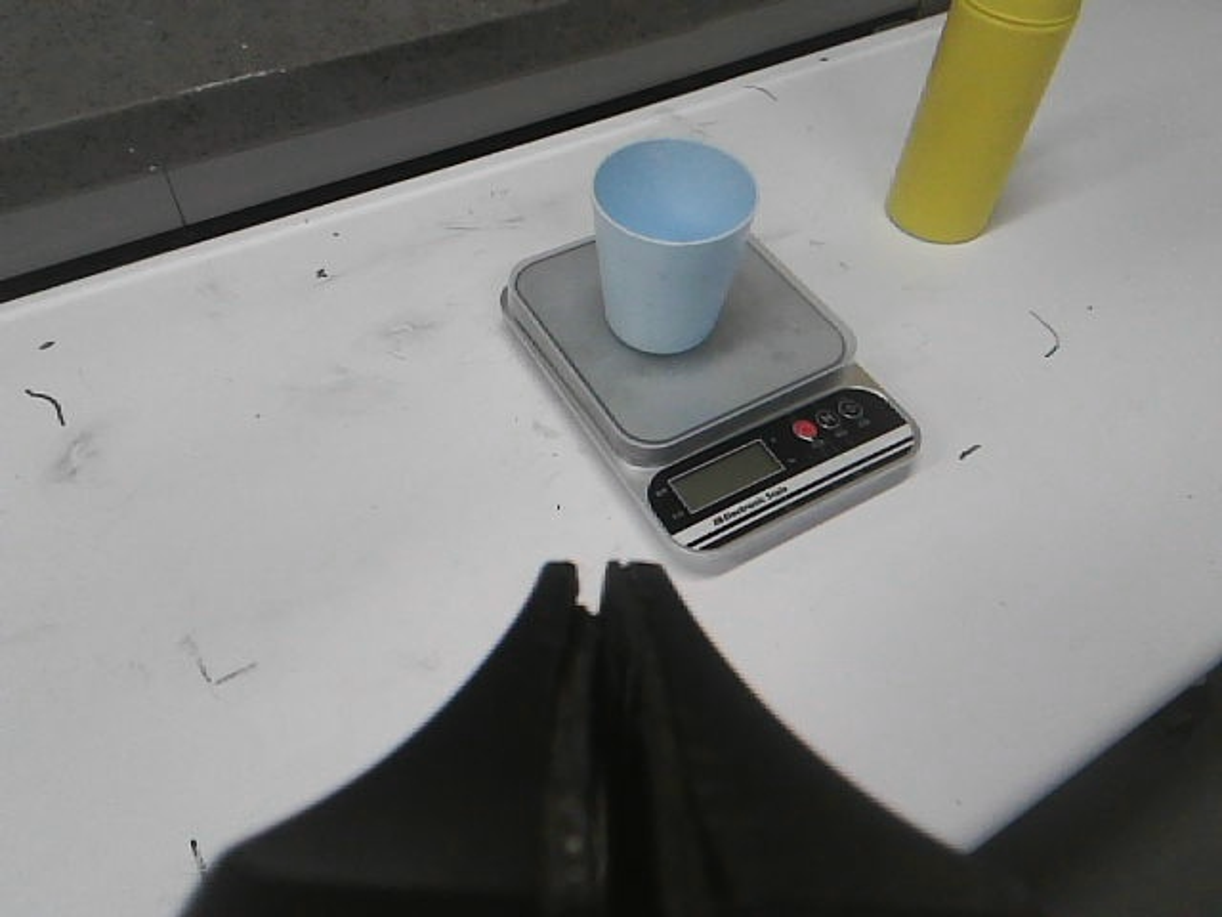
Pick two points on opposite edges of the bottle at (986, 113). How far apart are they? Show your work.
Actual size ≈ 6.1 cm
Edge pixels: (924, 87), (1026, 131)
Size in the image = √((1026 − 924)² + (131 − 87)²) = 111 px
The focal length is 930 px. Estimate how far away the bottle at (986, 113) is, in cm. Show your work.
Depth = focal length × actual size / size in the image = 930 × 6.1 / 111 = 51.1 cm
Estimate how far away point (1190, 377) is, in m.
0.526
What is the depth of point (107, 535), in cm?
43.3
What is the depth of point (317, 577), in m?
0.423
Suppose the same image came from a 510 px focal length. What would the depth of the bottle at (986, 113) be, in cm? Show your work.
Depth = focal length × actual size / size in the image = 510 × 6.1 / 111 = 28.0 cm
